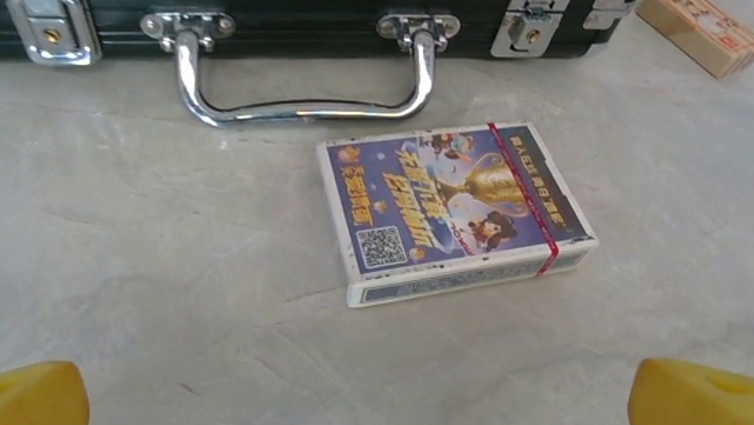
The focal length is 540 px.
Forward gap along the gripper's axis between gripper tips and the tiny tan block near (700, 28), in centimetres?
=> 21.9 cm
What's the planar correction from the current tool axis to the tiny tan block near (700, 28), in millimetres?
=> right by 182 mm; up by 25 mm
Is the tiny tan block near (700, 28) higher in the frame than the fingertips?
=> yes
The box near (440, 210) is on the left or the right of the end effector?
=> right
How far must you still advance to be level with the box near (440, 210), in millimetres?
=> 96 mm
